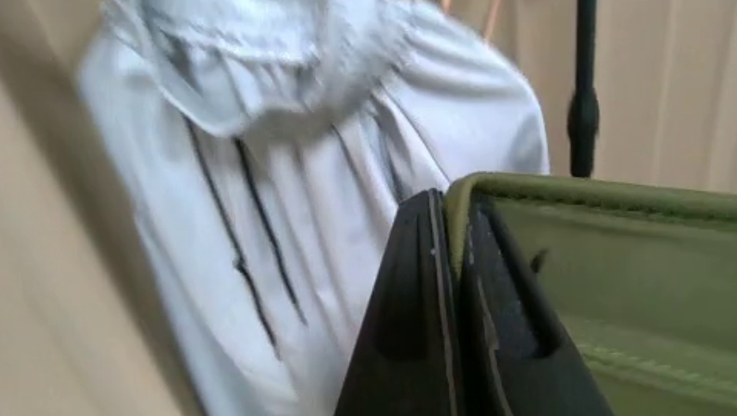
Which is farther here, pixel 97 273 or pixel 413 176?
pixel 97 273

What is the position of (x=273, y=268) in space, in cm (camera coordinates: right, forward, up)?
(-7.2, 39.0, -4.7)

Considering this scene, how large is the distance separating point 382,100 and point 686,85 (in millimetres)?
833

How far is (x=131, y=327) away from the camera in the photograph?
20.03 inches

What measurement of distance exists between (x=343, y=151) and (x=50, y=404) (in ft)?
1.713

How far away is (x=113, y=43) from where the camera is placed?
387mm

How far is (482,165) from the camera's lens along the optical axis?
9.62 inches

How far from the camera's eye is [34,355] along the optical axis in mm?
553

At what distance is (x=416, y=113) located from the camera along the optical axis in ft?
0.820

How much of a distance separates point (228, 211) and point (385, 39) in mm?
199

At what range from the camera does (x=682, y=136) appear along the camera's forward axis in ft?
2.934

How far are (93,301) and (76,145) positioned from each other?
0.469 feet

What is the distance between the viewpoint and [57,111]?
0.472 metres

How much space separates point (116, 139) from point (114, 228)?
4.43 inches

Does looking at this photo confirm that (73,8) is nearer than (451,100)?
No

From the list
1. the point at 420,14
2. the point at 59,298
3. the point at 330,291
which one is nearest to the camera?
the point at 420,14

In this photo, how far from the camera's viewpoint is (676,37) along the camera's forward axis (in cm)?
80.1

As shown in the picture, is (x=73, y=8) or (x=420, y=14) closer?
(x=420, y=14)

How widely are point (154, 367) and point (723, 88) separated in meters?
1.031

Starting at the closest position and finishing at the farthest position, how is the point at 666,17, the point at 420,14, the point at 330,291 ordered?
the point at 420,14
the point at 330,291
the point at 666,17

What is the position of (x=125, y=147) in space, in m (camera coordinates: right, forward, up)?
(-0.196, 0.426, 0.049)

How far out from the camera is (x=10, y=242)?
444mm

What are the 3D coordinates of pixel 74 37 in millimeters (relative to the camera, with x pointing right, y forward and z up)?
(-259, 472, 150)
